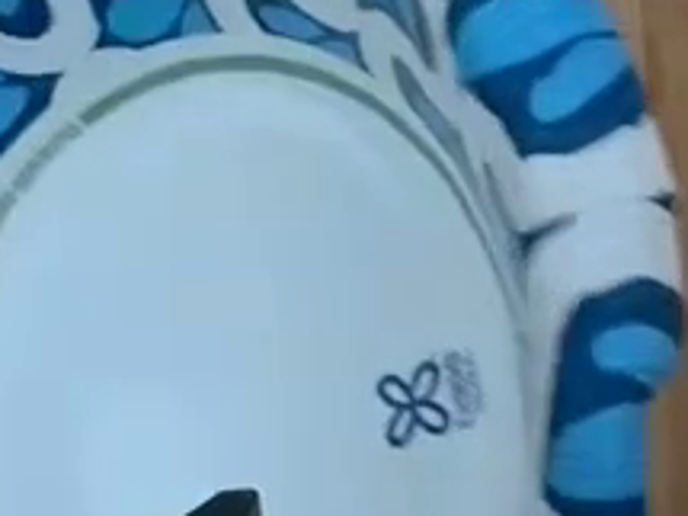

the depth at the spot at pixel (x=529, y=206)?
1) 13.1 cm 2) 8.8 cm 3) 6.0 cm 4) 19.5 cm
2)
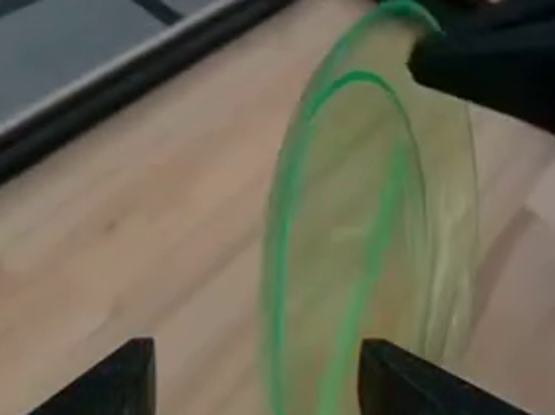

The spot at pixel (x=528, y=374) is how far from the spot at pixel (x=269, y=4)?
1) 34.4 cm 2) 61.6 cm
1)
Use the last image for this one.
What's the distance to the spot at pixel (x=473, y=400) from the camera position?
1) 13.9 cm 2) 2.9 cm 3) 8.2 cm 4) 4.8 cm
3)
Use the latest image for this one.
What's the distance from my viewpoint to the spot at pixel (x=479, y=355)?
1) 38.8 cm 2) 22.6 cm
1)
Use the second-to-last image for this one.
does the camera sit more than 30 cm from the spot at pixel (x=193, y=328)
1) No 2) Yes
1)
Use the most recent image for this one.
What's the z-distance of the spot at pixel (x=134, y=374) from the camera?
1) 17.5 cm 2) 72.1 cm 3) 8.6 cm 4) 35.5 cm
3)
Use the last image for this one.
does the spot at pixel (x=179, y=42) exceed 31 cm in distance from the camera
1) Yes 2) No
1)
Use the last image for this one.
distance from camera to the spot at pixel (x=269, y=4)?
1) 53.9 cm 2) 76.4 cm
1)
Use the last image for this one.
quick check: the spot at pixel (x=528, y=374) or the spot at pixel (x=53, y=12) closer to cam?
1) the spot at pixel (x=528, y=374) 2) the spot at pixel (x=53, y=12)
1)
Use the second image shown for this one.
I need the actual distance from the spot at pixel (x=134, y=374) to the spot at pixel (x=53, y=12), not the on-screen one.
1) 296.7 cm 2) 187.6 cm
2)
